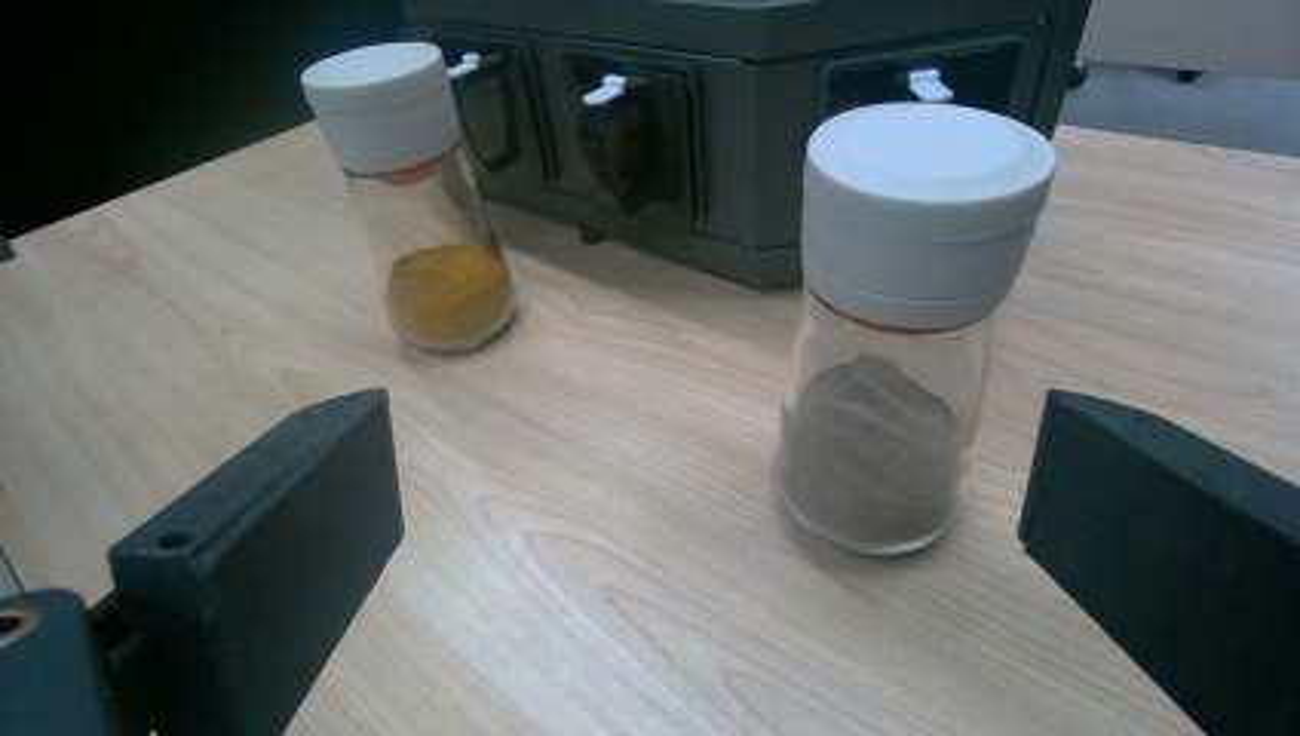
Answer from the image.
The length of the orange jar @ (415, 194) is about fourteen centimetres.
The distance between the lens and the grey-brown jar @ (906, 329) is seventeen centimetres.
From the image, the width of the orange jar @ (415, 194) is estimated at five centimetres.
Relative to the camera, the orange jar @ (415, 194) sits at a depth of twenty-nine centimetres.
